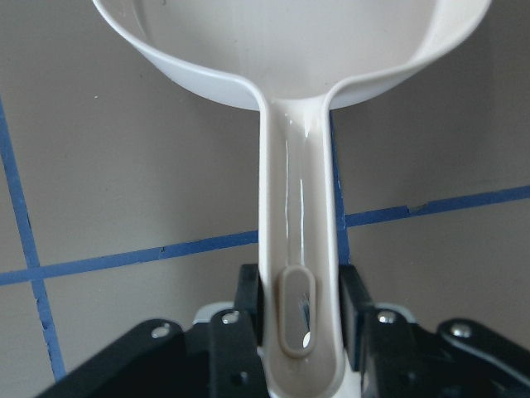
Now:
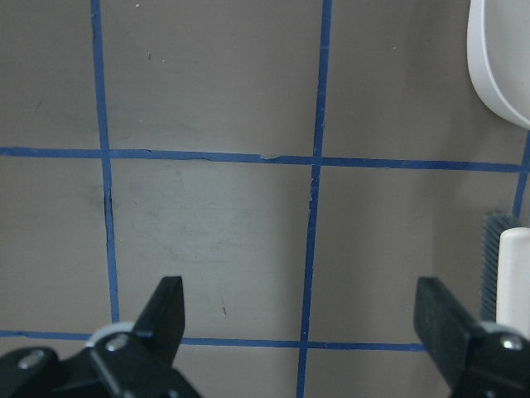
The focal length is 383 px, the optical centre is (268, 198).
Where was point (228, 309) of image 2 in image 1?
out of view
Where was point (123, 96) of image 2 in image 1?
out of view
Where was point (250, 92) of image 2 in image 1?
out of view
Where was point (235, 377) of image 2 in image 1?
out of view
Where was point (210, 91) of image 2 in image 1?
out of view
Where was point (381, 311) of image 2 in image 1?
out of view
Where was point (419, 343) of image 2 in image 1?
out of view
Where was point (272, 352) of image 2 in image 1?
out of view
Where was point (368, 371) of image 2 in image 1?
out of view
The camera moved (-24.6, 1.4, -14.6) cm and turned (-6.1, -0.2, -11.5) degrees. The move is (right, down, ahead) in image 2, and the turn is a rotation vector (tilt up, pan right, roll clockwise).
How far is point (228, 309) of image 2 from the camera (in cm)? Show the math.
Same point in image 1: out of view, so can't triangulate
Depth ≈ 46.2 cm
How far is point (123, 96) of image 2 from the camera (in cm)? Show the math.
Same point in image 1: out of view, so can't triangulate
Depth ≈ 42.6 cm
